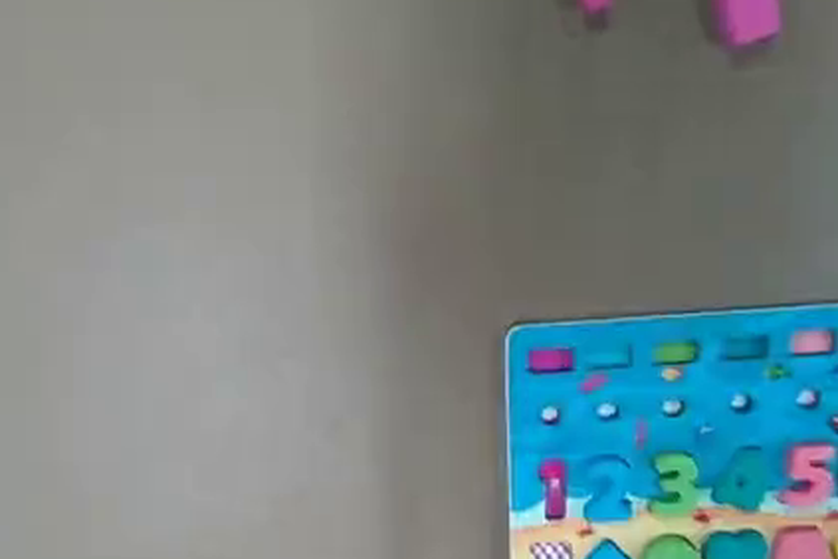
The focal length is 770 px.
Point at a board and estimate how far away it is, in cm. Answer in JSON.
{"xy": [771, 450], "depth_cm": 44.9}
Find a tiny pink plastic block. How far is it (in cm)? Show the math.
Pixel: (749, 18)
Endpoints: (718, 12), (776, 0)
Span in the image = √((776 − 718)² + (12 − 0)²) = 59 px
True span ≈ 2.8 cm
Distance from the camera = focal length × true span / span in the image = 770 × 2.8 / 59 = 36.5 cm
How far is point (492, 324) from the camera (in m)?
0.436
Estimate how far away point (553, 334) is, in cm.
43.3
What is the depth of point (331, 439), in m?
0.455
